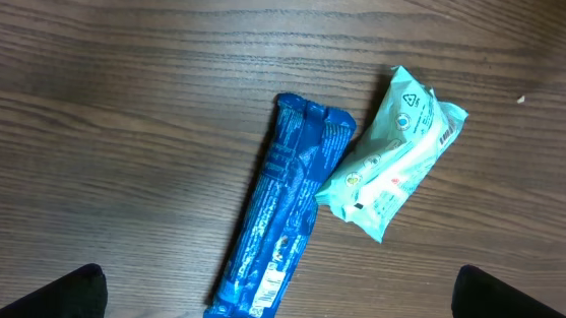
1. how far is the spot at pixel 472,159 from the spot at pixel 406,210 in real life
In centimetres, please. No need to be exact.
Estimated: 8 centimetres.
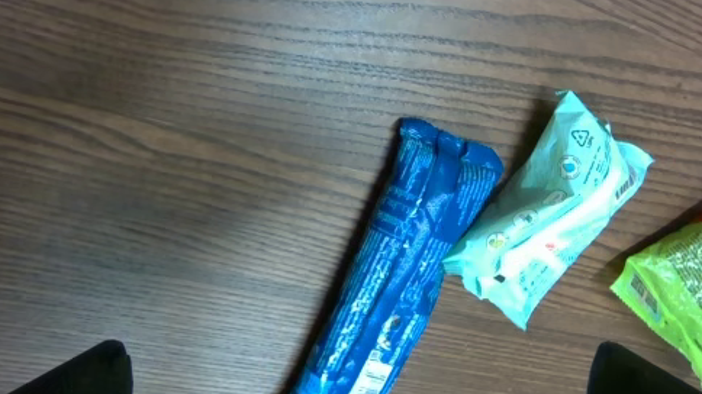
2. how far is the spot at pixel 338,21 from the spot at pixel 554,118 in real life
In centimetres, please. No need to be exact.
Estimated: 12 centimetres.
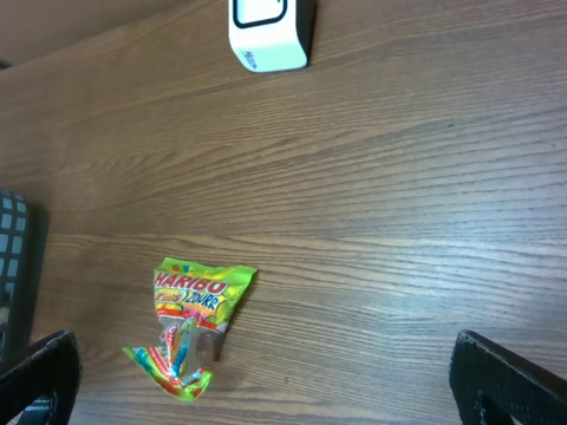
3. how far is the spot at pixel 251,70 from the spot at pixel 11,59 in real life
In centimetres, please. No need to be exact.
Estimated: 69 centimetres.
